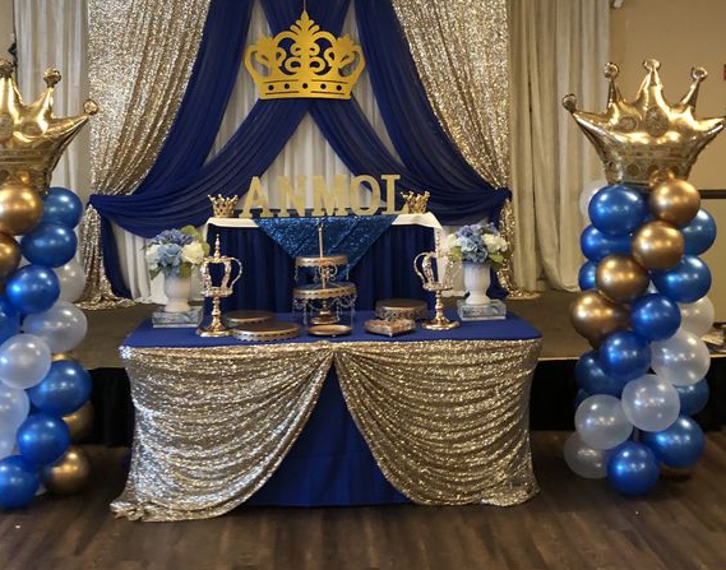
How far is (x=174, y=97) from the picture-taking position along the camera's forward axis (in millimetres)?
7069

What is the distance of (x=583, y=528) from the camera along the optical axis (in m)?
3.85

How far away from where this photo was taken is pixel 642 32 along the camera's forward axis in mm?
7333

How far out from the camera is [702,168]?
7.42 metres

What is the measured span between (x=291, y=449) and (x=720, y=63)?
16.6 ft

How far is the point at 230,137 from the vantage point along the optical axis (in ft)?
23.7

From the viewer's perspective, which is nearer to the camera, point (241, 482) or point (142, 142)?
point (241, 482)

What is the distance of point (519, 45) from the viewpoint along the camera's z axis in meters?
7.27

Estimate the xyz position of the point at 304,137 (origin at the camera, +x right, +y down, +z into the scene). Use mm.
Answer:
(-442, -1115, 7240)

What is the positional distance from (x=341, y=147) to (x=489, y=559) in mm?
4176

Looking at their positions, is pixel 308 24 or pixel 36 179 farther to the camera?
pixel 308 24

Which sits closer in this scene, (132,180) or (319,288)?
(319,288)

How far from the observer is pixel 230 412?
3.92 meters

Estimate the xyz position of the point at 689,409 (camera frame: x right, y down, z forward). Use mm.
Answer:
(1449, 555, 4298)

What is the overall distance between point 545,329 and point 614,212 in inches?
76.9

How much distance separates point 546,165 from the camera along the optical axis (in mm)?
7350

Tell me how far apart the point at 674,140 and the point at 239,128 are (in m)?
3.88

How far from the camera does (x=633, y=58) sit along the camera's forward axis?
7361mm

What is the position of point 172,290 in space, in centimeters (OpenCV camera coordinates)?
(-86, 2, 434)

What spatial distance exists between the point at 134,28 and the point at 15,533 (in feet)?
14.0

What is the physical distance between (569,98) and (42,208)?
2.25 m
